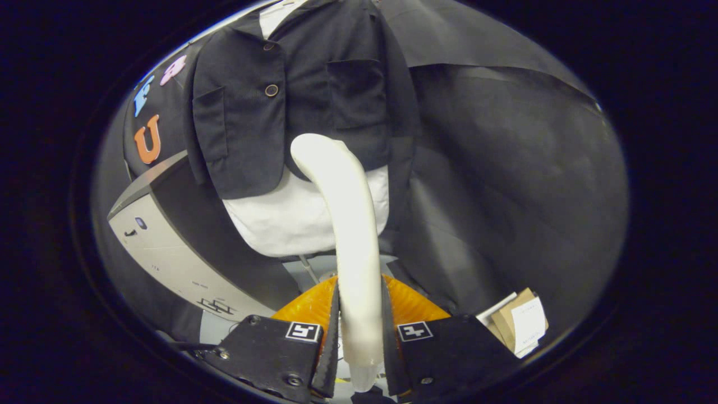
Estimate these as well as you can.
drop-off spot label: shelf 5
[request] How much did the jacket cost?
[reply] The photo can't tell me its price.
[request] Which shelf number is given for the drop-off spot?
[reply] Shelf 5.
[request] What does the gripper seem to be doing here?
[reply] It is holding a long, curved white object up in front of a dark jacket and a white shirt.
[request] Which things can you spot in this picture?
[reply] I can see a dark jacket over a white shirt, a curved white object, a gripper with black-and-white markers, a boxy grey object, colourful letters, dark fabric and some tan and white items.
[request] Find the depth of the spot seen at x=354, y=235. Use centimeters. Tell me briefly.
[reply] 11.4 centimetres from the camera.
